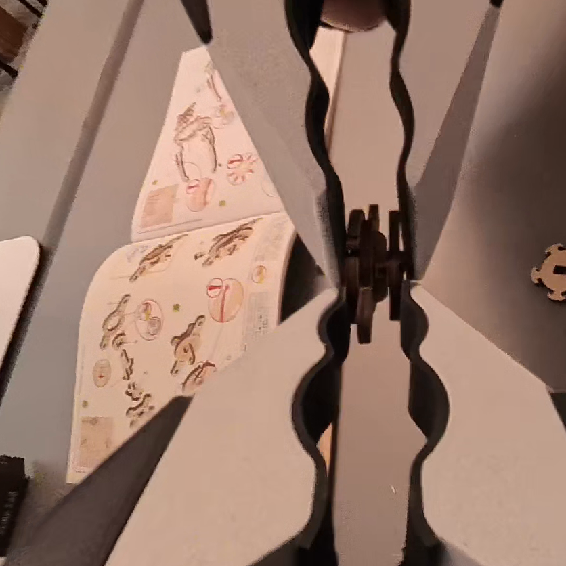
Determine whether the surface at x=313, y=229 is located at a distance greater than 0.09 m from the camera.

yes

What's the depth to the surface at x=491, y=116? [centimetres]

24.2

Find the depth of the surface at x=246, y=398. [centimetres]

9.6

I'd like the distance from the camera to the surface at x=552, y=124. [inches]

8.7

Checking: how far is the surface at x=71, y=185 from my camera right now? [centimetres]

45.9

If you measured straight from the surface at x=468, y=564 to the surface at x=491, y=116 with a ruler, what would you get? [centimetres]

22.3

